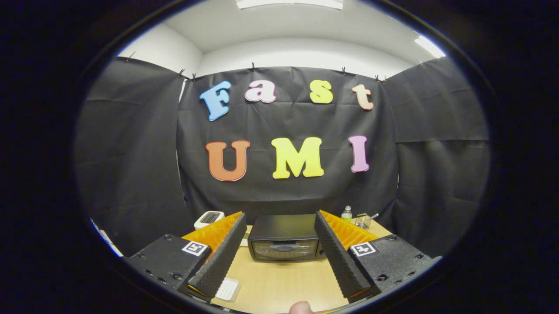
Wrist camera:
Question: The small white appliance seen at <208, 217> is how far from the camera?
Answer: 61.7 centimetres.

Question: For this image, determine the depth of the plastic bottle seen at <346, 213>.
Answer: 65.8 centimetres.

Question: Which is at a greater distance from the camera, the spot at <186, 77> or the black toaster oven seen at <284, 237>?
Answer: The spot at <186, 77>.

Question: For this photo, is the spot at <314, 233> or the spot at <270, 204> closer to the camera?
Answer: The spot at <314, 233>.

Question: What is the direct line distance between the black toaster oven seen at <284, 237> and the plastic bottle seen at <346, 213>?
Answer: 39.8 centimetres.

